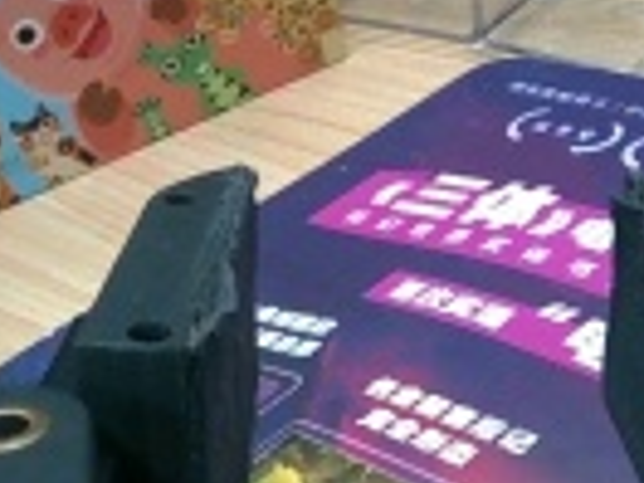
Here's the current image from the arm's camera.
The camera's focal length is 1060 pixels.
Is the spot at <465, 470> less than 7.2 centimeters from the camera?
No.

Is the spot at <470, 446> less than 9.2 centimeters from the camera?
No.

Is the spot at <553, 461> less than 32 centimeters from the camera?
Yes.

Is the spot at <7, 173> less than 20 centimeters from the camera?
No.

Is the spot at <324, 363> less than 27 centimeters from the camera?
Yes.

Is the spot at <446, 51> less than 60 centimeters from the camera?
Yes.

